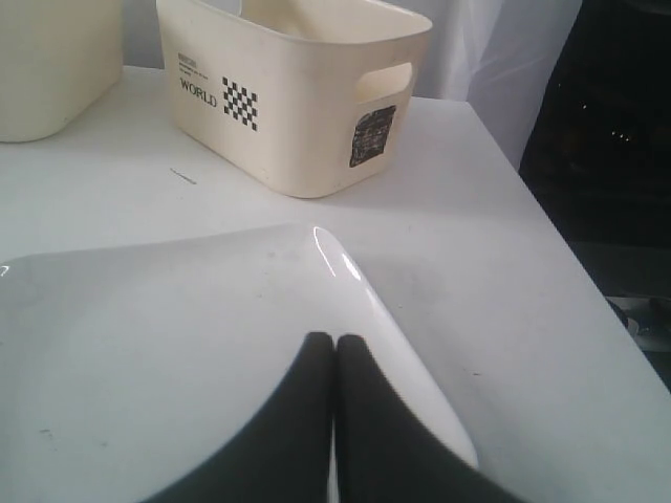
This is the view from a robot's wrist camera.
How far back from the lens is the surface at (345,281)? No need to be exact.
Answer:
Approximately 38 cm.
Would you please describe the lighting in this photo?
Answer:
Bright, with a dark area at the right
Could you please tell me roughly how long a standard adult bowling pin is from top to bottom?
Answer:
A standard bowling pin is about 38 centimetres (15 inches) tall.
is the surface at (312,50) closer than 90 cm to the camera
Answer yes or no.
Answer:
Yes.
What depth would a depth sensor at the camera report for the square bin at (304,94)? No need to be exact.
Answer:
Approximately 39 cm.
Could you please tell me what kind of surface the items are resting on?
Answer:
A pale, smooth tabletop
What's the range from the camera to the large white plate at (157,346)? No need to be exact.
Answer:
Approximately 32 cm.
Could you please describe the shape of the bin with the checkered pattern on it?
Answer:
It is roughly a rectangular box with rounded corners and an open top.
